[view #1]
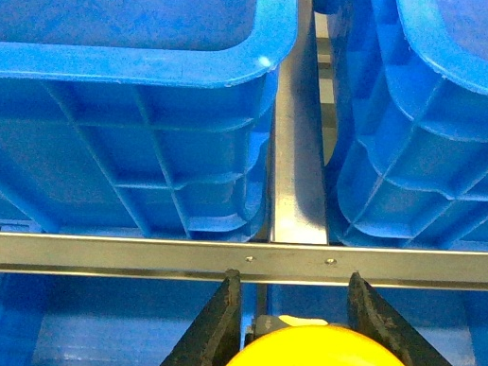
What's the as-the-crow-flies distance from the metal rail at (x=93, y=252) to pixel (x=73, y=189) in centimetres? 7.6 centimetres.
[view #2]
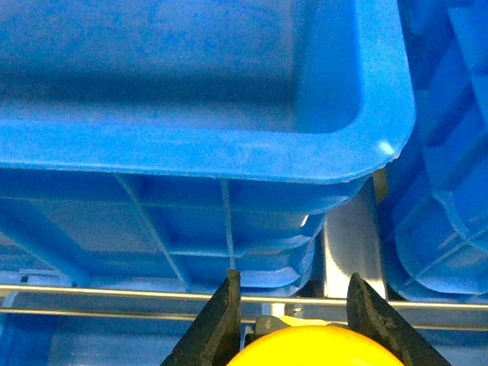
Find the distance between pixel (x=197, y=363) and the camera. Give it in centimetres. 6.7 centimetres.
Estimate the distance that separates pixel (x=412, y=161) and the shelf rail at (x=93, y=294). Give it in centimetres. 19.4 centimetres.
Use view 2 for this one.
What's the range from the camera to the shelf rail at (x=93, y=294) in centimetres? 21.8 centimetres.
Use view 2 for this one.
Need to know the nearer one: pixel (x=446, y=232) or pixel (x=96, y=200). Pixel (x=96, y=200).
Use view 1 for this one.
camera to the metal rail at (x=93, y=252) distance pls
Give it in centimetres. 25.8 centimetres.
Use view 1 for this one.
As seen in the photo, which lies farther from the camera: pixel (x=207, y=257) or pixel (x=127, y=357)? Pixel (x=127, y=357).
